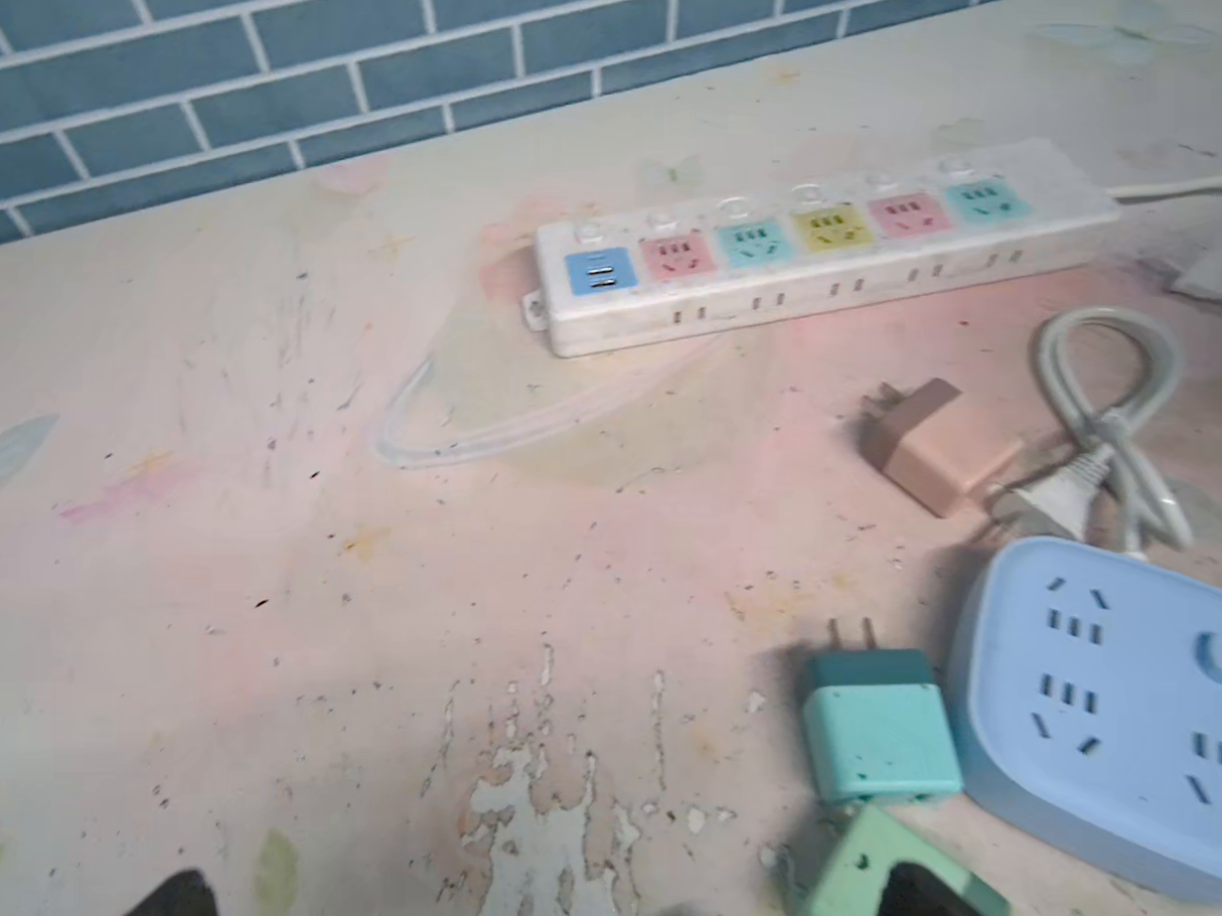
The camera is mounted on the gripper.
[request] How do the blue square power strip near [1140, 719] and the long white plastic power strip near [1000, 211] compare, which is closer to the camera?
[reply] Pretty sure it's the blue square power strip.
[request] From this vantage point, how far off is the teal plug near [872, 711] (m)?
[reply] Somewhere near 0.226 m.
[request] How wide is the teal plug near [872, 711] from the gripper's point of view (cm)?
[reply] It's about 4.5 cm across.
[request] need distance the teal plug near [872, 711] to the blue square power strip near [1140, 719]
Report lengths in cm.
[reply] About 8.0 cm.
